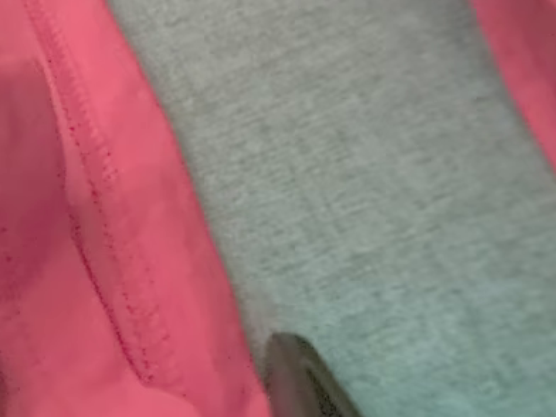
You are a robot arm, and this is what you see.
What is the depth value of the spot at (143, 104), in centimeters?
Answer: approximately 12.4cm
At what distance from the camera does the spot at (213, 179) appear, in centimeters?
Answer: approximately 11.8cm
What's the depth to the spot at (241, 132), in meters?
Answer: approximately 0.123m
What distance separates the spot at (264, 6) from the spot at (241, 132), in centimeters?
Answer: approximately 3.0cm
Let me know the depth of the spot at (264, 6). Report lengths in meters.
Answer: approximately 0.140m
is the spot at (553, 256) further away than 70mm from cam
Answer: yep
